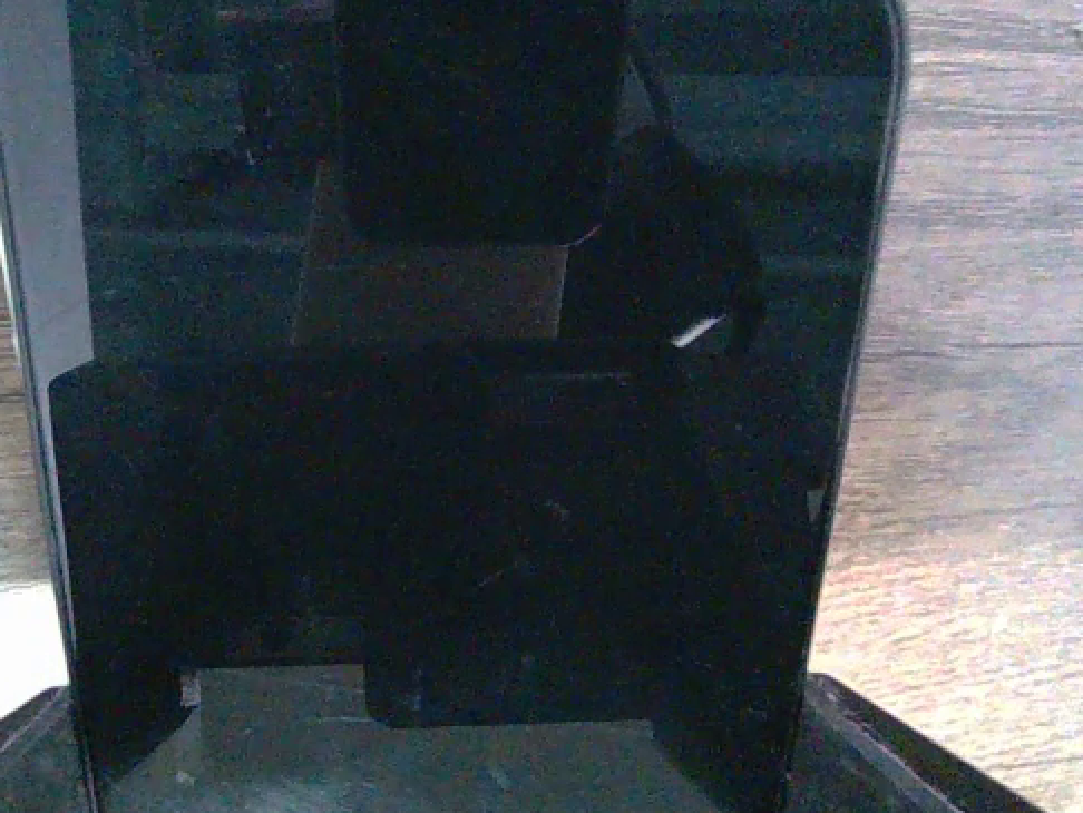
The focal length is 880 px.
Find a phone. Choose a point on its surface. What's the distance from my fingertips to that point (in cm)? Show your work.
Where the fingertips would meet: at (437, 731), depth ≈ 9.5 cm
Phone: at (440, 237), depth ≈ 6.9 cm
Ahead = object depth − fingertip depth = 6.9 − 9.5 = -2.6 cm
Right of the fingertips ≈ 0.0 cm
Down from the fingertips ≈ -4.9 cm
Straight-line distance = √(ahead² + right² + down²) = √((-2.6)² + 0.0² + (-4.9)²) = 5.5 cm
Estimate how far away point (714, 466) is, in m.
0.08
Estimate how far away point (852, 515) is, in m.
0.15
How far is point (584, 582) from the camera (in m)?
0.08
